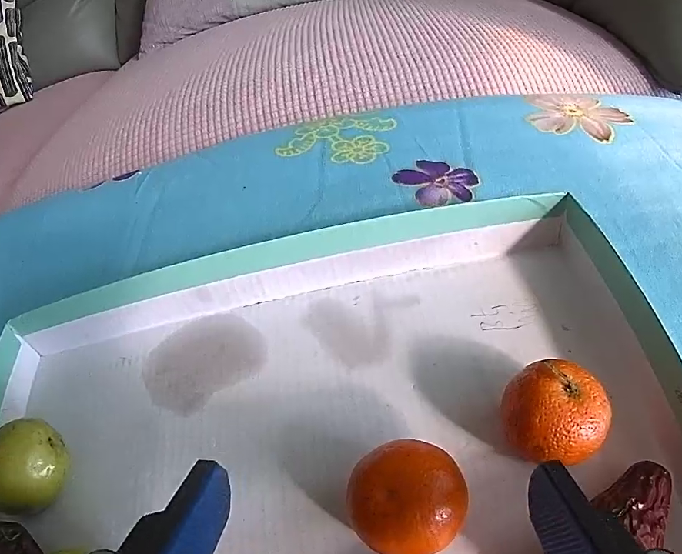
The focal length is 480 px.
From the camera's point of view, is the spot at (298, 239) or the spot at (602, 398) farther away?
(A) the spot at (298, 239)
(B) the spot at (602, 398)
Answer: A
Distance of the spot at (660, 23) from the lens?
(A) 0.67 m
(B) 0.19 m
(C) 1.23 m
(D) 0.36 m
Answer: D
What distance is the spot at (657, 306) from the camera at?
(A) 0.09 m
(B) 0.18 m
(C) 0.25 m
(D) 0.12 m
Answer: B
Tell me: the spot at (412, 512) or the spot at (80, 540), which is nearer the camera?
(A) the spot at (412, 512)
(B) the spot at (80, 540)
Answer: A
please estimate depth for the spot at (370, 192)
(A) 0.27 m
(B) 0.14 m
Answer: A
